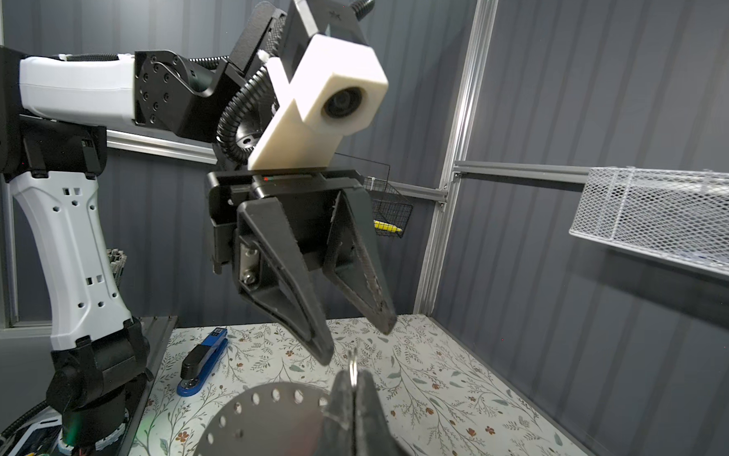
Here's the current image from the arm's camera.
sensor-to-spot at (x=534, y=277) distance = 0.652 meters.
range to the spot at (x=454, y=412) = 0.536 meters.
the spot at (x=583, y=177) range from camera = 0.556 meters.
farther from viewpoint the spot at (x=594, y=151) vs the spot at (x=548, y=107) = The spot at (x=548, y=107).
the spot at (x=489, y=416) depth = 0.544 meters.
